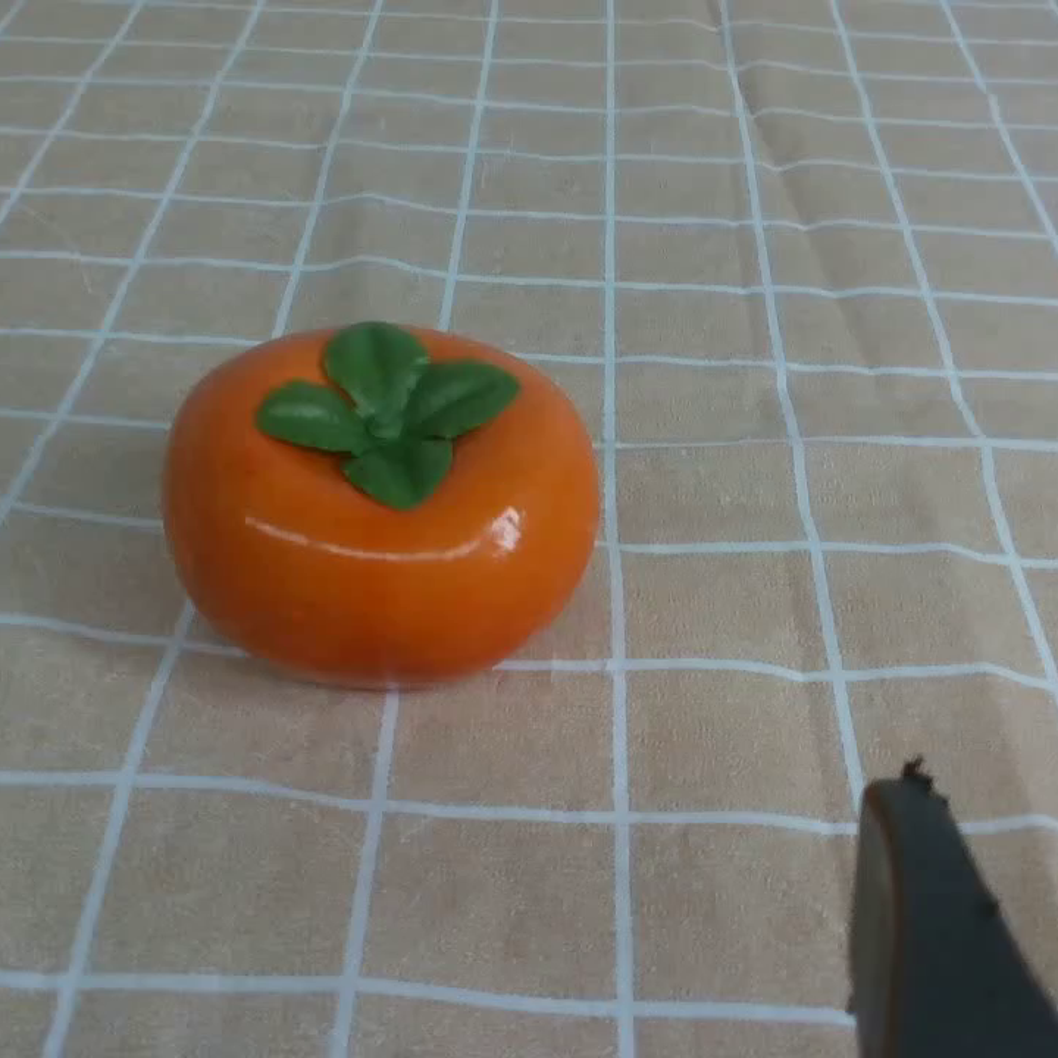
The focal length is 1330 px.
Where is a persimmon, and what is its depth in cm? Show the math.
Position in the image: (382, 494)
Edges: (163, 504), (598, 504)
Apparent span = 598 − 163 = 435 px
Real span ≈ 8.6 cm
Distance = focal length × real span / apparent span = 1330 × 8.6 / 435 = 26.3 cm
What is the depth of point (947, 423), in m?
0.360
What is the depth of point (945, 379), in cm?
37.6
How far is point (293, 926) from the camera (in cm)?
24.2
